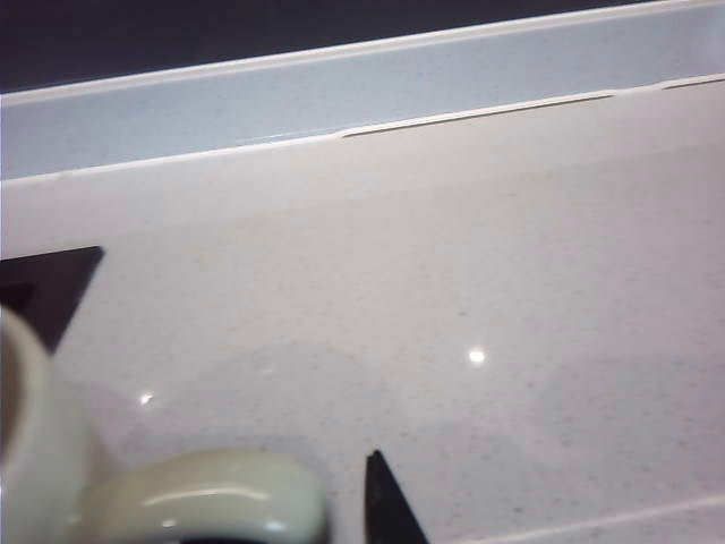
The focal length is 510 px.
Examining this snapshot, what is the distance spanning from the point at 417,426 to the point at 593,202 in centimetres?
16.3

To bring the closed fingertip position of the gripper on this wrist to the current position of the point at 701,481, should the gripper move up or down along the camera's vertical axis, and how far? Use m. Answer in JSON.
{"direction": "down", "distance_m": 0.024}

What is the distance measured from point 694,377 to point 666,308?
0.113 feet

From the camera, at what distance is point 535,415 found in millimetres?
172

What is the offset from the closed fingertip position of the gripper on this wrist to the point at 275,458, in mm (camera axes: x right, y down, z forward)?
(-21, 24, 71)

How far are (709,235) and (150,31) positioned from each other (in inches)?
13.37

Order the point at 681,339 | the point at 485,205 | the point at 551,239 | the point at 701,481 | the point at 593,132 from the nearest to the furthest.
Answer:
the point at 701,481 < the point at 681,339 < the point at 551,239 < the point at 485,205 < the point at 593,132

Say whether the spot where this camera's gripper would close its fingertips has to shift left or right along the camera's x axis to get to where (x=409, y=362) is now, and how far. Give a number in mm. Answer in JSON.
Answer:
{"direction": "right", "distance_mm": 24}

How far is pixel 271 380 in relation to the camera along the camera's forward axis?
196 mm

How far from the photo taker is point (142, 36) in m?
0.333

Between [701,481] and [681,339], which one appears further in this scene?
[681,339]

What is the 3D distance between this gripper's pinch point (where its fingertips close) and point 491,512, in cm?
7.6

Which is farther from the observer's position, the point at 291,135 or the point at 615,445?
the point at 291,135

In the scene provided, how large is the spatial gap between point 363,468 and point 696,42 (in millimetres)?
364

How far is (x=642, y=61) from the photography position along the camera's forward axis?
35.4 centimetres

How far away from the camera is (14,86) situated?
341 millimetres

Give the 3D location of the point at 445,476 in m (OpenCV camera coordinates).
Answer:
(0.023, 0.063, 0.158)

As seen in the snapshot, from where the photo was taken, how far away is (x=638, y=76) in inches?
14.17

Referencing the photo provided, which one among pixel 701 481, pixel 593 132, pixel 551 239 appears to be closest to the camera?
pixel 701 481

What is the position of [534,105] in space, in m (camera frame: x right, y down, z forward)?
(0.116, -0.116, 0.364)

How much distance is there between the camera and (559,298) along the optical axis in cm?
21.4

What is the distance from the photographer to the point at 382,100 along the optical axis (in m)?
0.351

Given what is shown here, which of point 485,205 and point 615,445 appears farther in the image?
point 485,205

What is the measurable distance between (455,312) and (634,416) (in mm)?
74

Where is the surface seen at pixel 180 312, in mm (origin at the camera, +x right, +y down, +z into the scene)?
(-85, 19, 233)

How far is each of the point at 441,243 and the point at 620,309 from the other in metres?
0.085

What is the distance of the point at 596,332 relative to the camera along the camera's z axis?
0.647 ft
